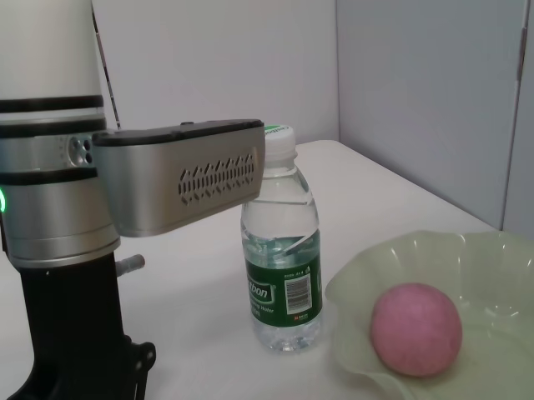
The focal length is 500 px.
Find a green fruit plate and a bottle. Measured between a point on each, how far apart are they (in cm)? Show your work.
Green fruit plate: at (492, 266), depth ≈ 43.4 cm
Bottle: at (282, 257), depth ≈ 37.3 cm
Difference across the image ≈ 18.0 cm
Depth difference = 43.4 − 37.3 = 6.1 cm
Straight-line distance = √(difference across the image² + depth difference²) = √(18.0² + 6.1²) = 19.0 cm
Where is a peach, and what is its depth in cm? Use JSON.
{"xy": [415, 330], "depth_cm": 35.2}
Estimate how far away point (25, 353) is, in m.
0.439
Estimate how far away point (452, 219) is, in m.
0.593
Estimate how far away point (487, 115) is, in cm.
53.9
